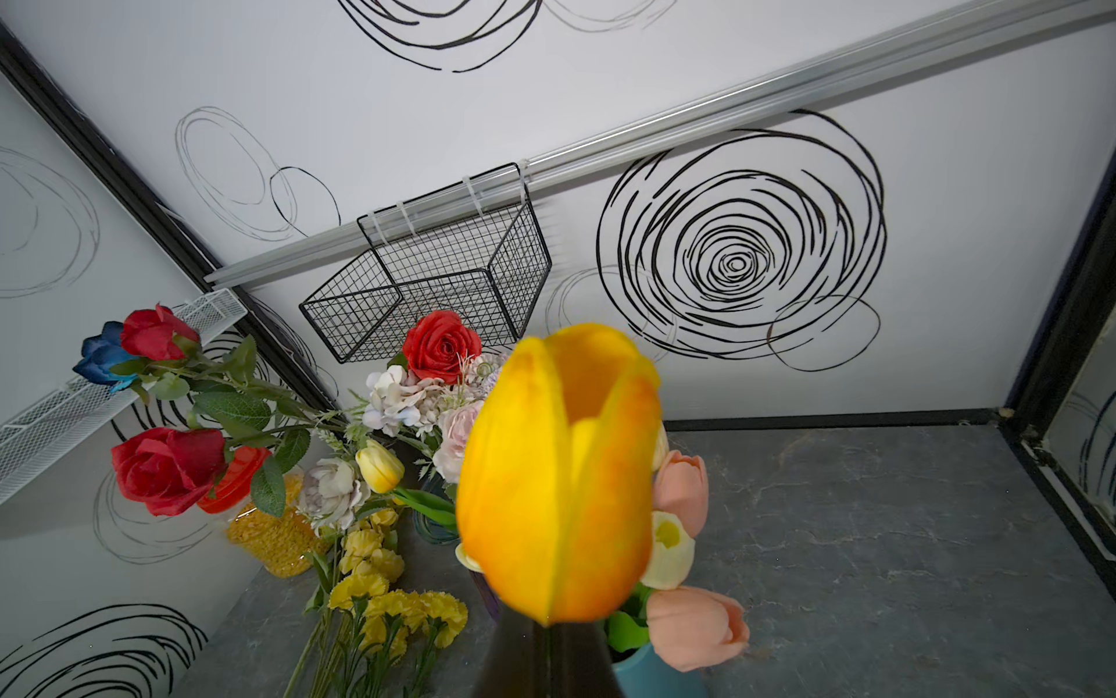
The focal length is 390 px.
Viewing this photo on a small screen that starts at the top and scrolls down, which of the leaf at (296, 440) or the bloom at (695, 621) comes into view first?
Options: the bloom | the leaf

the leaf

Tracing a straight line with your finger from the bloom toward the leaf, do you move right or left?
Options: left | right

left

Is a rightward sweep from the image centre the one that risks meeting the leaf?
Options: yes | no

no

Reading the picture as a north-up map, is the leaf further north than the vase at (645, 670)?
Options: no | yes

yes

